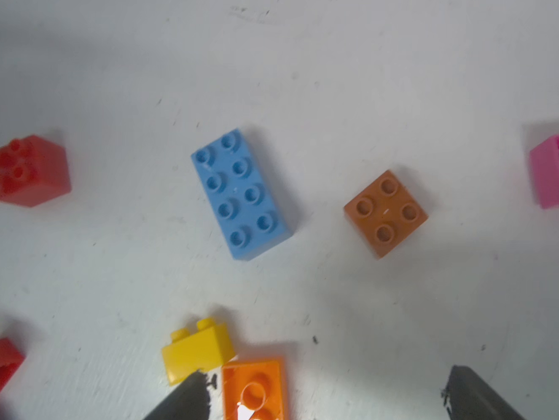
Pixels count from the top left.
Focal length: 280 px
If the yellow brick at [202, 351] were spun around to face directly toward the brown lego brick at [384, 212], which side of the picture would it be facing, left or right? -> right
Rotate this image 180 degrees: would the yellow brick at [202, 351] then appear higher than the brown lego brick at [384, 212]? -> yes
Passing an item from the spot of the blue brick at [255, 229] to the spot of the brown lego brick at [384, 212], which image direction does it move: left or right? -> right
A curtain is raised over the photo from its bottom edge. Which of the yellow brick at [202, 351] or the blue brick at [255, 229] gets covered first? -> the yellow brick
